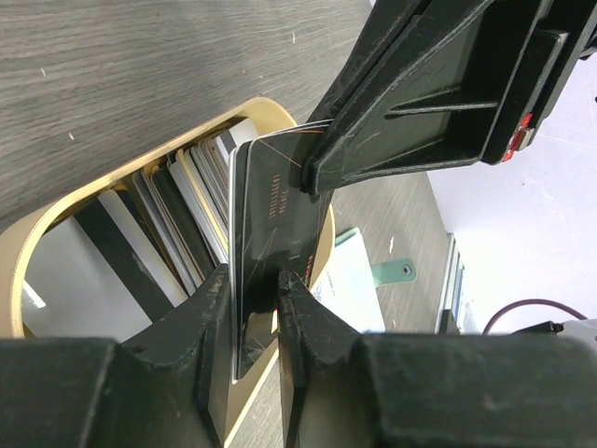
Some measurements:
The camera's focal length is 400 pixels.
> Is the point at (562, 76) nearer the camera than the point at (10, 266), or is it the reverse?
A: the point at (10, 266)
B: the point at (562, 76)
A: the point at (10, 266)
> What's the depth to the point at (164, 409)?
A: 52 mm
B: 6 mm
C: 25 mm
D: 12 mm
A: 52 mm
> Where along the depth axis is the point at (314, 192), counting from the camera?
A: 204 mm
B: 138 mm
B: 138 mm
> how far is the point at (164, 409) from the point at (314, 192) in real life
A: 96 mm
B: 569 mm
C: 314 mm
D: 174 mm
A: 96 mm
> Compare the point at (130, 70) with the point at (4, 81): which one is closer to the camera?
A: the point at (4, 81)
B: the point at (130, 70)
A: the point at (4, 81)
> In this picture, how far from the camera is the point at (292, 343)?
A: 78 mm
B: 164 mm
A: 78 mm
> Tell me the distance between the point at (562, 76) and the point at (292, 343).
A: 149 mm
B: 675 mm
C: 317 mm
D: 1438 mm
A: 149 mm
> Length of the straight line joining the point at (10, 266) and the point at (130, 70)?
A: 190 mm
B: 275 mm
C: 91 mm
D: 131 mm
D: 131 mm
